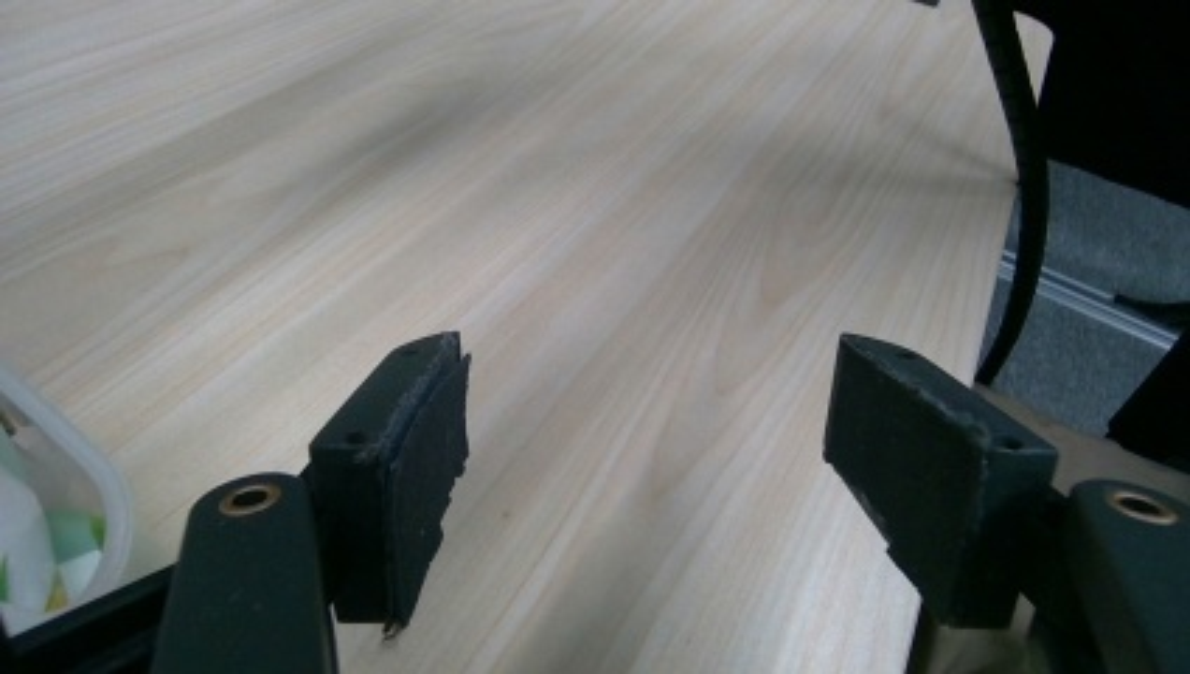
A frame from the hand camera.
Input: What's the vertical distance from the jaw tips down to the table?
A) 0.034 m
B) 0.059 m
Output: B) 0.059 m
